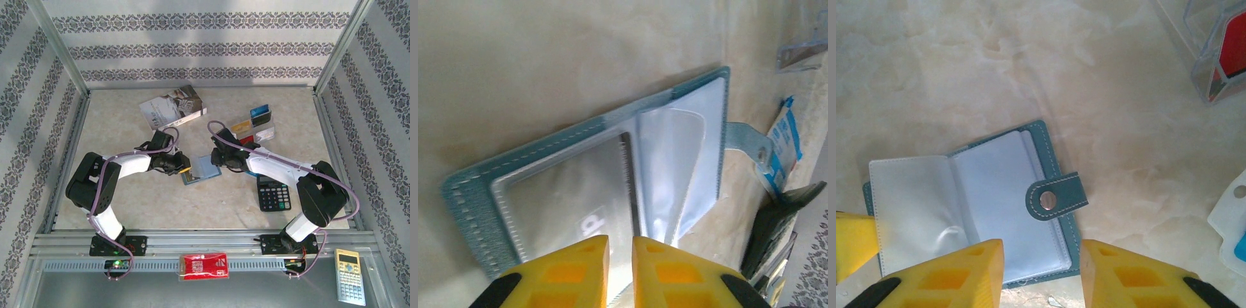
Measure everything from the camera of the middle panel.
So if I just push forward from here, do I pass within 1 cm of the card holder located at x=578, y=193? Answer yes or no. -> no
